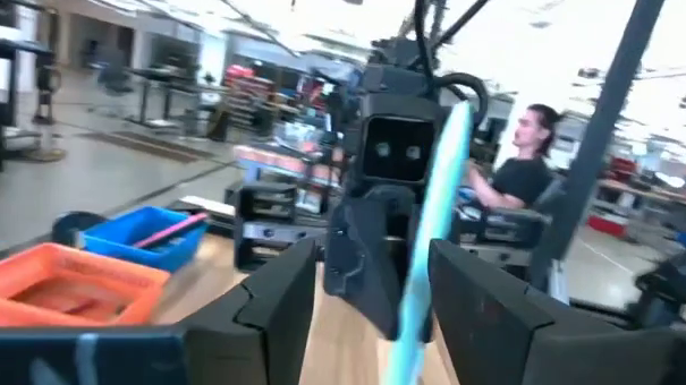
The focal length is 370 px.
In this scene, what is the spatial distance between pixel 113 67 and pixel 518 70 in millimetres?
5003

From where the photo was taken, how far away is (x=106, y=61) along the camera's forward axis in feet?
15.60

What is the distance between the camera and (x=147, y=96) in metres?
4.89

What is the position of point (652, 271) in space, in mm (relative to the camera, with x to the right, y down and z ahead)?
(612, 156, 714)

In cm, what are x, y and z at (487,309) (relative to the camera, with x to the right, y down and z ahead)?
(2.8, 2.3, 7.1)

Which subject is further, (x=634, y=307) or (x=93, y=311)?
(x=634, y=307)

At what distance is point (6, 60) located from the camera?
3211mm

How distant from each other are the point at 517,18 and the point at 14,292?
15.026 ft

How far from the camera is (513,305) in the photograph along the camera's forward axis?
0.07m

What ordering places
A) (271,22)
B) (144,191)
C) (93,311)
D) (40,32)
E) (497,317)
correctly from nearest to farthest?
(497,317)
(93,311)
(144,191)
(40,32)
(271,22)

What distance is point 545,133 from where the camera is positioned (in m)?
1.94

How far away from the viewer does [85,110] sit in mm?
5007

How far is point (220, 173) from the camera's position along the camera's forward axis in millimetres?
3982

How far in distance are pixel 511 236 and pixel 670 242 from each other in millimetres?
5992

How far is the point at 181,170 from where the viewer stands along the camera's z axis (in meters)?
3.88

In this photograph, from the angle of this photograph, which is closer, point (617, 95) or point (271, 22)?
point (617, 95)

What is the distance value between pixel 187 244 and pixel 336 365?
0.29 metres

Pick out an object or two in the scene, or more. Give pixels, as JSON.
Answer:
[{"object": "thin teal stick", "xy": [435, 202]}]
